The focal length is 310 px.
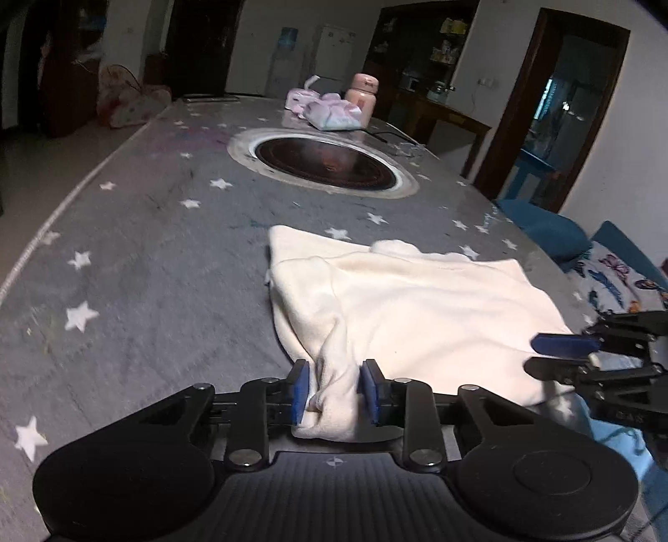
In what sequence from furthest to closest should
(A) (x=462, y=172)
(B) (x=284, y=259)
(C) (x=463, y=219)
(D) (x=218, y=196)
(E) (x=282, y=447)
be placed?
(A) (x=462, y=172)
(C) (x=463, y=219)
(D) (x=218, y=196)
(B) (x=284, y=259)
(E) (x=282, y=447)

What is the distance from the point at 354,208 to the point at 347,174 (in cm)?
13.4

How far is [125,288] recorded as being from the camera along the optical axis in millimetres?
180

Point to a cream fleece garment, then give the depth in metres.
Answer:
[418,304], 0.201 metres

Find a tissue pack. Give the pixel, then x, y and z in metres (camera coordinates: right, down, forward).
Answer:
[334, 113], at (-0.003, -0.399, 0.605)

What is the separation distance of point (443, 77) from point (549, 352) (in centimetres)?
352.9

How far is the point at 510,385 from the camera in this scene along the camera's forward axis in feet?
0.577

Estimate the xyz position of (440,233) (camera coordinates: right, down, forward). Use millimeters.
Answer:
(129, -73, 363)

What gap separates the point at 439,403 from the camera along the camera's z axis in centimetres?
9.2

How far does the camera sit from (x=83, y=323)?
0.486ft

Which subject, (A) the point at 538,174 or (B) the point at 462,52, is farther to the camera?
(A) the point at 538,174

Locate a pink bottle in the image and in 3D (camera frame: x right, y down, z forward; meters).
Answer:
(362,98), at (0.067, -0.495, 0.676)

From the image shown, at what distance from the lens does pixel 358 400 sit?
0.460 feet

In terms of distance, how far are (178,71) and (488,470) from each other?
4980 millimetres

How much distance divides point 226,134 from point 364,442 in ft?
1.740

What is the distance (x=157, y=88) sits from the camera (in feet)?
7.886

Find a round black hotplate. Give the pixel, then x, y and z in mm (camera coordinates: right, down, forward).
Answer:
[324,165], at (-19, -199, 453)

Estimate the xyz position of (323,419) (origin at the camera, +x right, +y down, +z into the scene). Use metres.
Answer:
(-0.006, 0.057, 0.132)

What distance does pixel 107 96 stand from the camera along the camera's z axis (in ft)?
7.473

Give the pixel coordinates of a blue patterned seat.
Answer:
(610, 275)

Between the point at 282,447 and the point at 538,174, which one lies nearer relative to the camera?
the point at 282,447

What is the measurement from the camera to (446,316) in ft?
0.666
